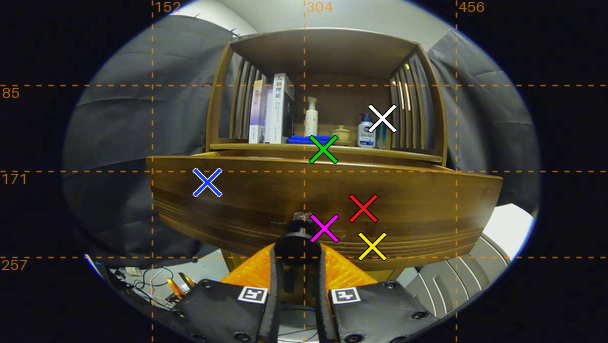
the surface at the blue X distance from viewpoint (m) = 0.16
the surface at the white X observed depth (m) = 0.50
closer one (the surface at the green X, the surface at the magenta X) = surface at the magenta X
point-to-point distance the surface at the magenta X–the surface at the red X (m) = 0.04
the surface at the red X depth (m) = 0.14
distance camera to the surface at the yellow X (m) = 0.15
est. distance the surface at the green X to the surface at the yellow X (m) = 0.22
